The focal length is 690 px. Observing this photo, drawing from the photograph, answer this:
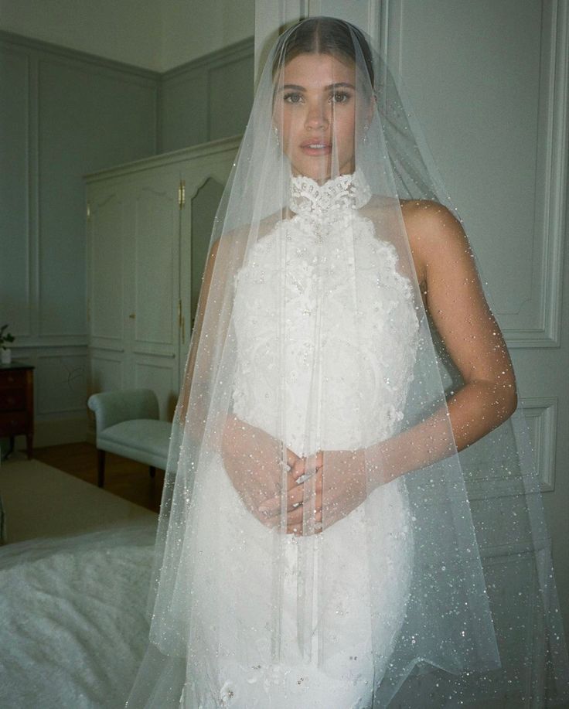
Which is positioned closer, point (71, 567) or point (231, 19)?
point (71, 567)

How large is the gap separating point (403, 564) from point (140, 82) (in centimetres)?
549

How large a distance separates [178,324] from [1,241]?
157cm

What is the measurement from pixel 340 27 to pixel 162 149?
4.98 meters

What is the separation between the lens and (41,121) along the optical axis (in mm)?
5242

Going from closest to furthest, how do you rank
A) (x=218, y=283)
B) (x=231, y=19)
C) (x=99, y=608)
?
1. (x=218, y=283)
2. (x=99, y=608)
3. (x=231, y=19)

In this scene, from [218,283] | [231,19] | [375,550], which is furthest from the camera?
[231,19]

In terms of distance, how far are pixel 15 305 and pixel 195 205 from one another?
1.72 m

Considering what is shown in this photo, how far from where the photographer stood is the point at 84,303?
18.2 feet

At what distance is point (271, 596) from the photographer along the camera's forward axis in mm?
981

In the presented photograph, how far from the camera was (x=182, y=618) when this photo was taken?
43.2 inches

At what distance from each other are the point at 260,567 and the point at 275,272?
0.44 meters

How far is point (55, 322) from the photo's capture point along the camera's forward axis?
5418mm

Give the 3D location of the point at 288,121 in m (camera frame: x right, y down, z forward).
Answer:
(0.01, -0.36, 1.06)

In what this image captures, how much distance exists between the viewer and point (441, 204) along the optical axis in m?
1.07

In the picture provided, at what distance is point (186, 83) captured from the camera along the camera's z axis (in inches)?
216

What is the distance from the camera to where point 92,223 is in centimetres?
549

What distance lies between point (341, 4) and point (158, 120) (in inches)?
186

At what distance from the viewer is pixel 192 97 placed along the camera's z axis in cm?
541

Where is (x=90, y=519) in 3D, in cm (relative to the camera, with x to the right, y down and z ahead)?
(-96, 82, 344)

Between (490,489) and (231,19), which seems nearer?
(490,489)

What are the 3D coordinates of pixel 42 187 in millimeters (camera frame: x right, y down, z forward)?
(-1851, -1279, 5289)

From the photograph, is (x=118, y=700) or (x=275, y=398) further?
(x=118, y=700)
